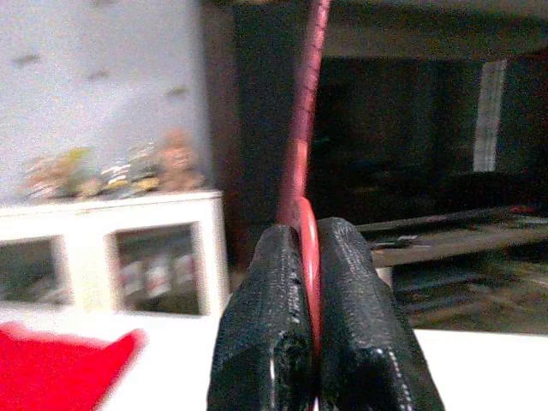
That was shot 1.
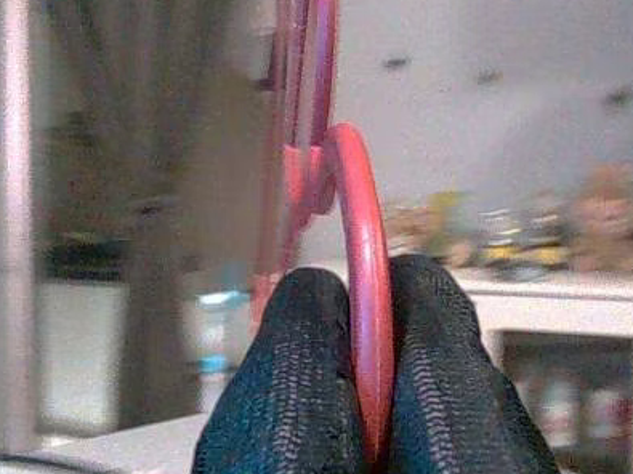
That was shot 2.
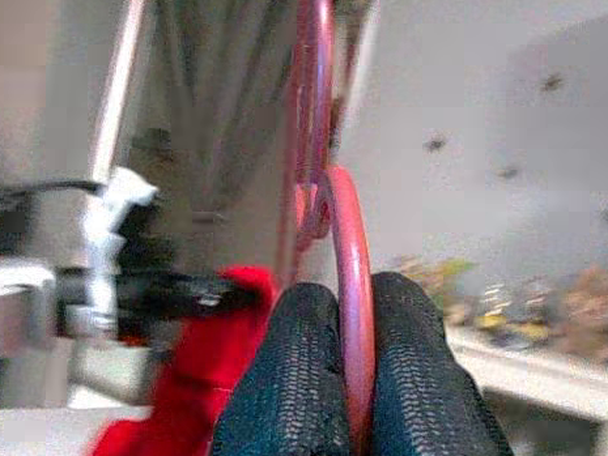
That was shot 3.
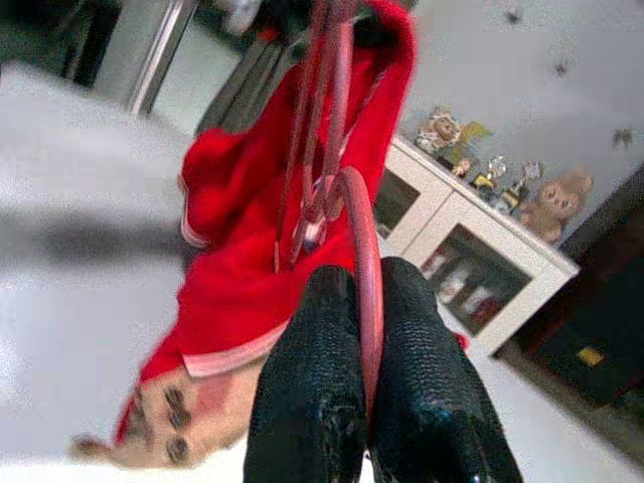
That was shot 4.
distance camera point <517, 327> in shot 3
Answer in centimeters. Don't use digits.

one hundred thirty centimetres

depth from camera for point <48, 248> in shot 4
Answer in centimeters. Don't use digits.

thirty-four centimetres

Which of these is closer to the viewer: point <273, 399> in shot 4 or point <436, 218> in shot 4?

point <273, 399> in shot 4

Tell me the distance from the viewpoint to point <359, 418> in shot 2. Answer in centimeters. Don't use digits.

seven centimetres

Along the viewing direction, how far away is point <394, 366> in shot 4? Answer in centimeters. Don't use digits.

six centimetres

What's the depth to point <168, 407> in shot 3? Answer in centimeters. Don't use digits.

forty-three centimetres

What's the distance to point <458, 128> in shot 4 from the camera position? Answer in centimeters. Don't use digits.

one hundred thirty-nine centimetres

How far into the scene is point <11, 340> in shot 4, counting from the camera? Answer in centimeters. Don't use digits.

twenty-six centimetres

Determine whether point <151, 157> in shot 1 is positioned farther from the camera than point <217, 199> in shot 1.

yep

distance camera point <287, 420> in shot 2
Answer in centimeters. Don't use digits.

six centimetres

